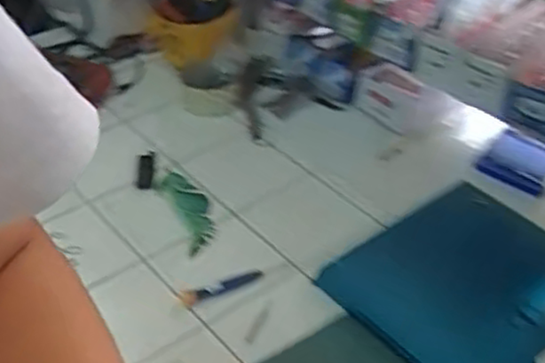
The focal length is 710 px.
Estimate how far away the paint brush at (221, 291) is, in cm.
71.8
